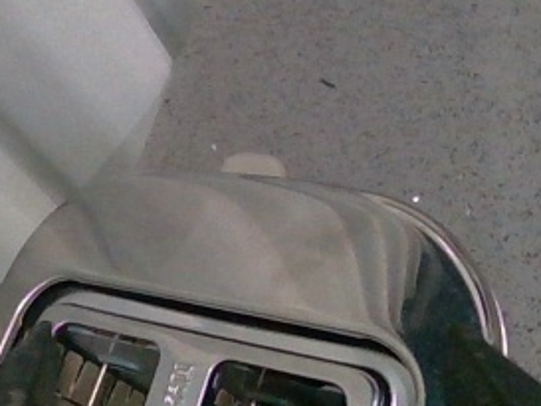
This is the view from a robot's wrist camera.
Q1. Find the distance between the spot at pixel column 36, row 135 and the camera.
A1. The depth is 45.0 centimetres.

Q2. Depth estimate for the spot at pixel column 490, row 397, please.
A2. I'd estimate 9.0 centimetres.

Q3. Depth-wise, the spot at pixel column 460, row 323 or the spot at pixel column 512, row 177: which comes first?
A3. The closer one is the spot at pixel column 460, row 323.

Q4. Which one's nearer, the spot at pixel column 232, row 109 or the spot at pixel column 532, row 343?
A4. The spot at pixel column 532, row 343 is closest.

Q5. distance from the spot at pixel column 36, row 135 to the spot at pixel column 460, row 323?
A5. approx 31.9 centimetres

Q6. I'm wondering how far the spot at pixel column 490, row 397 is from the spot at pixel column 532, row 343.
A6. I get 29.6 centimetres.

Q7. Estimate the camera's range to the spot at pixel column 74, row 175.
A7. About 48.7 centimetres from the camera.

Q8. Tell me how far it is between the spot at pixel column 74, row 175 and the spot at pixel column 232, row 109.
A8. Somewhere around 10.8 centimetres.

